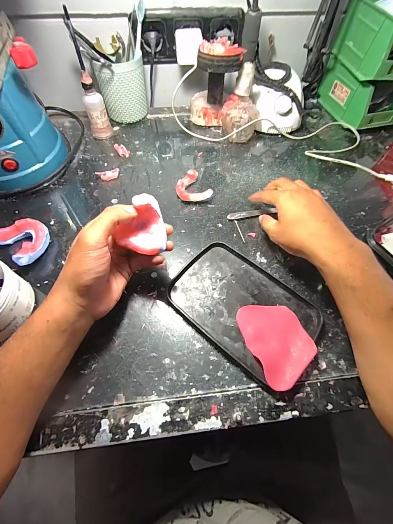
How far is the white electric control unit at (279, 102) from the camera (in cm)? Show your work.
Opposite edges: (277, 68), (277, 134)
True size ≈ 13.6 cm
Size in pixels = 134 − 68 = 66 px
Focal length ≈ 240 px
Depth = focal length × true size ÷ size in pixels = 240 × 13.6 ÷ 66 = 49.5 cm
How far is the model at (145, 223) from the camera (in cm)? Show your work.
Opposite edges: (144, 193), (144, 255)
True size ≈ 6.7 cm
Size in pixels = 255 − 193 = 62 px
Depth = focal length × true size ÷ size in pixels = 240 × 6.7 ÷ 62 = 25.9 cm
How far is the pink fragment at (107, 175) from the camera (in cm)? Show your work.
Opposite edges: (95, 174), (119, 170)
True size ≈ 4.3 cm
Size in pixels = √((119 − 95)² + (174 − 170)²) = 24 px
Depth = focal length × true size ÷ size in pixels = 240 × 4.3 ÷ 24 = 43.0 cm
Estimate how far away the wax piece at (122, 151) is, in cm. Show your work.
Opposite edges: (114, 143), (128, 157)
True size ≈ 3.7 cm
Size in pixels = √((128 − 114)² + (157 − 143)²) = 20 px
Depth = focal length × true size ÷ size in pixels = 240 × 3.7 ÷ 20 = 44.4 cm
